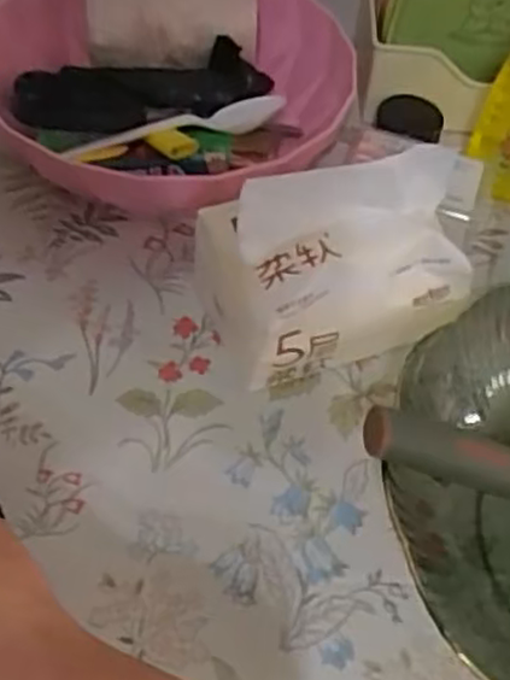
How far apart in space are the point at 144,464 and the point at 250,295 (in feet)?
0.321

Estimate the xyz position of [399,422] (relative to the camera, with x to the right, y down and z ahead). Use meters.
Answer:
(0.060, 0.034, 0.330)

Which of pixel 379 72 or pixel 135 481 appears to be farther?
pixel 379 72

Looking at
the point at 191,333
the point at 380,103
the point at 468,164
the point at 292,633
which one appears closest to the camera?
the point at 292,633

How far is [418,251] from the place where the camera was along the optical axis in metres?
0.408

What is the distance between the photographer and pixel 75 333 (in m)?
0.436

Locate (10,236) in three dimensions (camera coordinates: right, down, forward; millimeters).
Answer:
(-147, -62, 475)

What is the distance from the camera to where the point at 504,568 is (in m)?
0.378

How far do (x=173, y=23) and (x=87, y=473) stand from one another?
306mm

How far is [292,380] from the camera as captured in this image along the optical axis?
42.7 cm

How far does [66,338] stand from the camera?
0.434 meters

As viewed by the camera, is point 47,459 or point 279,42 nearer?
point 47,459

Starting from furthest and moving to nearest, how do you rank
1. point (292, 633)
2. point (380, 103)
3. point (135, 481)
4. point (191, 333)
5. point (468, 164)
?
point (380, 103)
point (468, 164)
point (191, 333)
point (135, 481)
point (292, 633)

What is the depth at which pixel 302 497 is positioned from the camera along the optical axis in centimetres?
39.0

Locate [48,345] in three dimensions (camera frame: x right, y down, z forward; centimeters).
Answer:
(-11.2, 0.3, 43.1)

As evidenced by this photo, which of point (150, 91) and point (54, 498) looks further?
point (150, 91)

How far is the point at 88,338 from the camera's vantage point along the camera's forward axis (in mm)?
435

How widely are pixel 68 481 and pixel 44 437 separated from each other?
0.098ft

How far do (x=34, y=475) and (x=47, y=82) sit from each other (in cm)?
26.5

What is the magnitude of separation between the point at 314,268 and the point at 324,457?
0.315ft

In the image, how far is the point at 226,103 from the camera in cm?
52.4

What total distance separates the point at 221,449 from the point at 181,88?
26.0 cm

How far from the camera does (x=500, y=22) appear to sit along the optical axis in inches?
20.77
